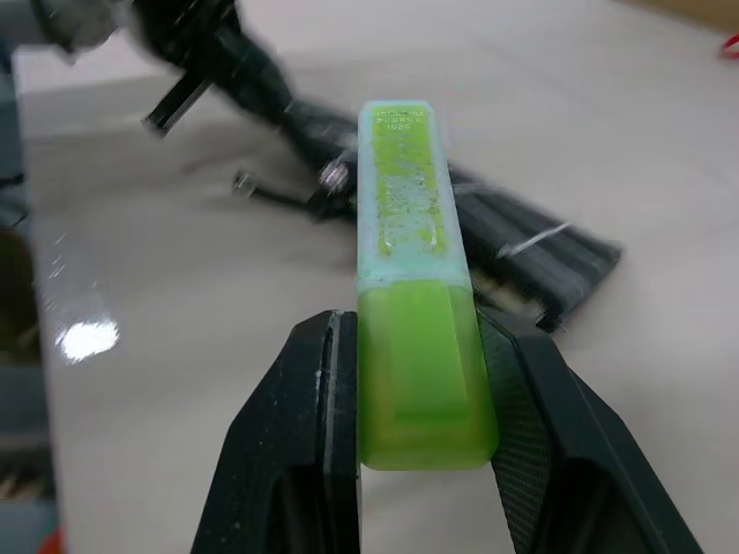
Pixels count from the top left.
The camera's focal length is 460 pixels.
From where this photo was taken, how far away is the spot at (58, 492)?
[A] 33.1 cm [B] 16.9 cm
B
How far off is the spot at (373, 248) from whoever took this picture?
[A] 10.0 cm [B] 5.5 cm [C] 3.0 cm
A
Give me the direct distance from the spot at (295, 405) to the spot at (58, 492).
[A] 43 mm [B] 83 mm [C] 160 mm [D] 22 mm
C
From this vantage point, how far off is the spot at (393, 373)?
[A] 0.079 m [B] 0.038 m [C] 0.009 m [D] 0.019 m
A
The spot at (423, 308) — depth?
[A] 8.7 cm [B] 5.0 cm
A
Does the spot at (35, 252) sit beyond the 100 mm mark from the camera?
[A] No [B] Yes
B
